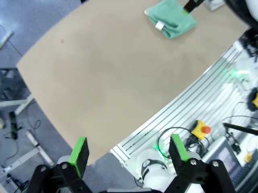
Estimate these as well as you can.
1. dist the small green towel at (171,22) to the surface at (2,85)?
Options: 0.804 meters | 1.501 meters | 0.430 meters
1.501 meters
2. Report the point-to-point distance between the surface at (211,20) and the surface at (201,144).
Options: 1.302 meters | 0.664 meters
0.664 meters
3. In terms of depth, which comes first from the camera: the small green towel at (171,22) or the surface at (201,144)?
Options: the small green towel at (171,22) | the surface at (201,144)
the small green towel at (171,22)
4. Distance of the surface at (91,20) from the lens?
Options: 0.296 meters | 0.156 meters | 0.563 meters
0.563 meters
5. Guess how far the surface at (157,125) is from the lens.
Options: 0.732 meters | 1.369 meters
0.732 meters
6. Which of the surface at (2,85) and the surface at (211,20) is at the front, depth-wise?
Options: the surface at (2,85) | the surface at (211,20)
the surface at (211,20)
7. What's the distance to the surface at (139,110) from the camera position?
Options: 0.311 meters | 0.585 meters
0.585 meters
